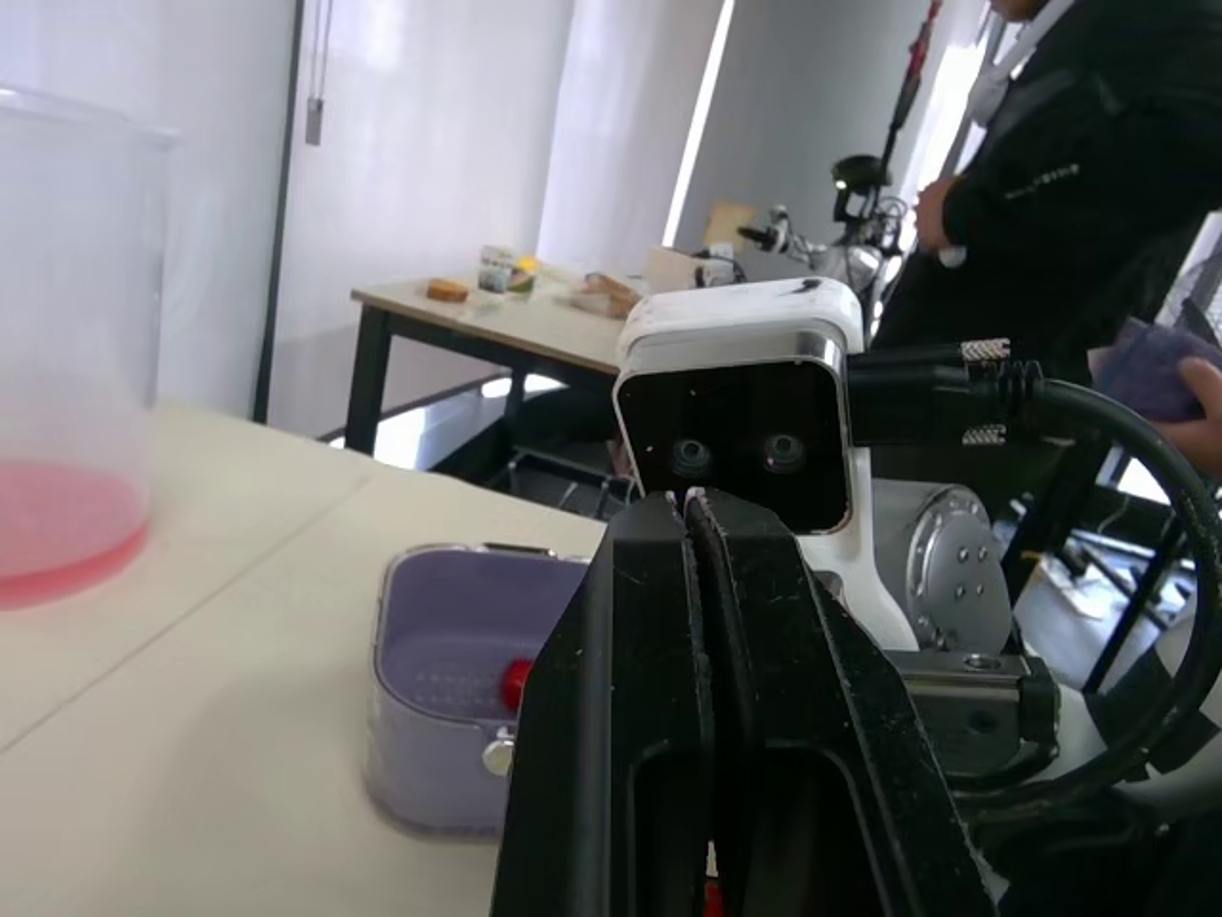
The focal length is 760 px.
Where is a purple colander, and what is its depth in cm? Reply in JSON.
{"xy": [442, 671], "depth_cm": 39.1}
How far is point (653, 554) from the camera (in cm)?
7.3
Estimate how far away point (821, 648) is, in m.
0.064
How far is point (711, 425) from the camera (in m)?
0.143
